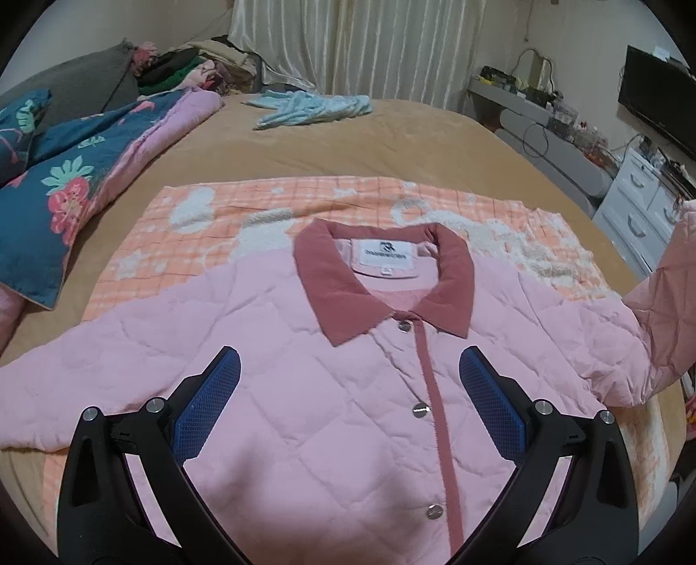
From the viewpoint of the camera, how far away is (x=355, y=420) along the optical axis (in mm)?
211

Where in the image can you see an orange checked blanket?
(261, 208)

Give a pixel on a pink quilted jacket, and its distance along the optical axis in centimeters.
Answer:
[305,390], 22.5 centimeters

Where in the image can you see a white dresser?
(644, 204)

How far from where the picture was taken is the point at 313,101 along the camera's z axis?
85.7 centimetres

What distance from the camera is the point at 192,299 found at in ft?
0.89

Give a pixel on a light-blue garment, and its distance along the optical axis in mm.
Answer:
(313,106), 832 mm

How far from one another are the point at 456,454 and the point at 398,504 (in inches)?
2.73

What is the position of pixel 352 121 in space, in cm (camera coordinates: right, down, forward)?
(1.9, -56.6, 85.6)

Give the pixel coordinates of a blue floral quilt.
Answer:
[66,191]

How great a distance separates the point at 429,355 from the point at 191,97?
130.9cm

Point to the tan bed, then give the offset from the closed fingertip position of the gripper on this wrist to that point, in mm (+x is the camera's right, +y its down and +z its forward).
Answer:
(348, 144), offset (3, -404, 551)

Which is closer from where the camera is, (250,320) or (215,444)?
(215,444)

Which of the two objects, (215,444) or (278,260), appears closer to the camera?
(215,444)

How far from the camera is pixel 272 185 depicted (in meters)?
0.50

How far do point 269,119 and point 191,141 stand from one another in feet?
0.91

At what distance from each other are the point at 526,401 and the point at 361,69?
8.641 ft

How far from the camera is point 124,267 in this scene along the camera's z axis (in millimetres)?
332

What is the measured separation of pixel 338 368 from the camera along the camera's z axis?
24.4cm

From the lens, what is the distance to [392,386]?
0.24m

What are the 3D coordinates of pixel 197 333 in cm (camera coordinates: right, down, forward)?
(-15.5, 5.9, 24.3)

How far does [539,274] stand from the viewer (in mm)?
386
